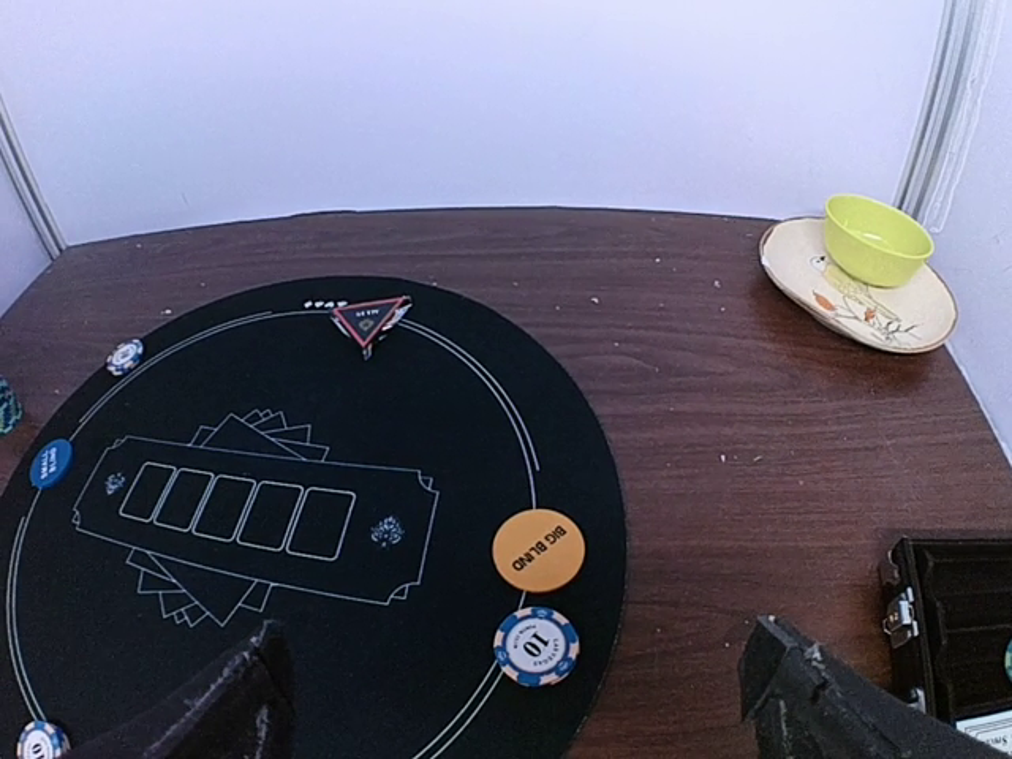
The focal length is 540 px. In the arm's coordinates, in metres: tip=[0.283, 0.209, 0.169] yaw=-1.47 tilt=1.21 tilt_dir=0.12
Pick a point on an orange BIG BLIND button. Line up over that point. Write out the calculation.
Orange BIG BLIND button: at (539, 549)
Going straight down, the gripper lands at: (543, 746)
Gap right in the picture: about 0.001 m
Gap up in the picture: about 0.103 m
Picture right, in the arm's axes = (cos(yaw), sin(yaw)) = (cos(-1.47), sin(-1.47)) = (0.101, -0.995)
Picture up, in the arm's axes = (-sin(yaw), cos(yaw)) = (0.995, 0.101)
Move = gap right * picture right + gap up * picture up = 0.001 * (0.101, -0.995) + 0.103 * (0.995, 0.101) = (0.103, 0.009) m
Goal = tip + move = (0.283, 0.209) + (0.103, 0.009) = (0.386, 0.218) m
Distance to move = sqrt(0.103^2 + 0.009^2) = 0.103 m
Lined up before the move (within 0.02 m)? 0.103 >= 0.02, so no
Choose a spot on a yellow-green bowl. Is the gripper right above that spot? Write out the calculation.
Yellow-green bowl: at (856, 245)
Going straight down, the gripper lands at: (543, 746)
Gap right in the picture: about 0.285 m
Gap up in the picture: about 0.323 m
Picture right, in the arm's axes = (cos(yaw), sin(yaw)) = (cos(-1.47), sin(-1.47)) = (0.101, -0.995)
Picture up, in the arm's axes = (-sin(yaw), cos(yaw)) = (0.995, 0.101)
Move = gap right * picture right + gap up * picture up = 0.285 * (0.101, -0.995) + 0.323 * (0.995, 0.101) = (0.350, -0.251) m
Goal = tip + move = (0.283, 0.209) + (0.350, -0.251) = (0.633, -0.042) m
Distance to move = sqrt(0.350^2 + (-0.251)^2) = 0.431 m
Lined up (within 0.02 m)? 0.431 >= 0.02, so no
